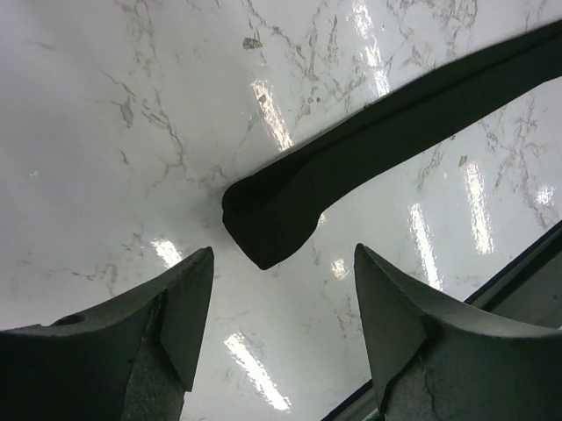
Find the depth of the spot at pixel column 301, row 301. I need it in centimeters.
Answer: 24.3 cm
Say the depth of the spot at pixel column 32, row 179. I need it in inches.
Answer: 6.1 in
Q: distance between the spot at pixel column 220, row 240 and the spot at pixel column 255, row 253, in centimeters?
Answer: 2.9 cm
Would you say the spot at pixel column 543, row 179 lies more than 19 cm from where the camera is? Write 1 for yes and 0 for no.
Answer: 1
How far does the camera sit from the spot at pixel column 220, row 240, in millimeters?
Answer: 203 mm
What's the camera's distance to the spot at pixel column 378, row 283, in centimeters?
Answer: 10.9 cm
